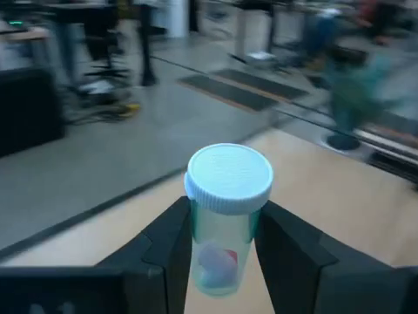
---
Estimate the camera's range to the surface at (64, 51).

Approx. 2.86 m.

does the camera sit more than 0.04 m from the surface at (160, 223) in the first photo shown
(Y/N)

Y.

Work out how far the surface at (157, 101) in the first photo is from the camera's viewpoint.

Approx. 3.16 m.

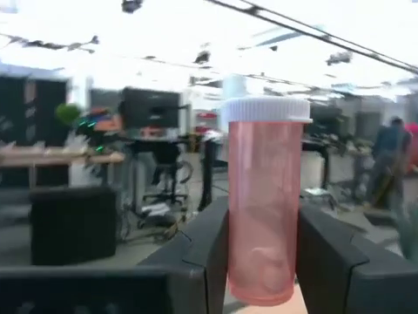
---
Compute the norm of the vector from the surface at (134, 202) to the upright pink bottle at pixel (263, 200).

Approx. 3.45 m.

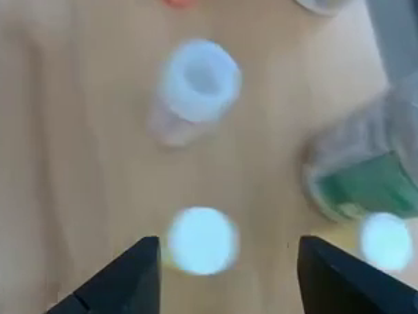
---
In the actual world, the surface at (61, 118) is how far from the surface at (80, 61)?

Approx. 0.15 m.

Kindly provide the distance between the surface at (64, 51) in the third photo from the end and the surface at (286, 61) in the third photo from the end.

Approx. 2.90 m.

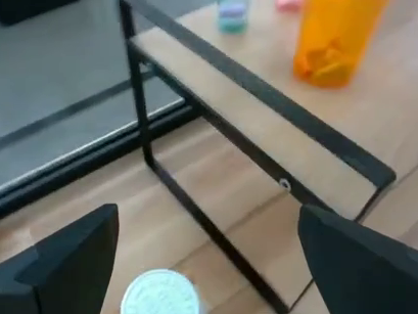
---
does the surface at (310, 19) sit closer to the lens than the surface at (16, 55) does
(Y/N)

Y.

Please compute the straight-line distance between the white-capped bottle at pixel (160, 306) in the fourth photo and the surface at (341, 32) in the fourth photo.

Approx. 0.17 m.

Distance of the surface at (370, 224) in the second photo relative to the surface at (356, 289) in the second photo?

Approx. 3.92 m.

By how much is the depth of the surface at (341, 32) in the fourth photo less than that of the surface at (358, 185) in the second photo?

3.89 m.

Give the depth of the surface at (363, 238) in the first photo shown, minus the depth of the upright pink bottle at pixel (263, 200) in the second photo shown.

0.37 m.

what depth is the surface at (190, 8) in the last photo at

Approx. 2.22 m.

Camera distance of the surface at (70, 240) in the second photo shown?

Approx. 2.29 m.

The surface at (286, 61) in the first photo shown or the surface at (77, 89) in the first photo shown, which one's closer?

The surface at (77, 89) in the first photo shown.

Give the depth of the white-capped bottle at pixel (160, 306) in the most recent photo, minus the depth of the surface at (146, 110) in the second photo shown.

-2.98 m.

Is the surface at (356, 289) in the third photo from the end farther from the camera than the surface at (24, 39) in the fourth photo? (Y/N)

N.

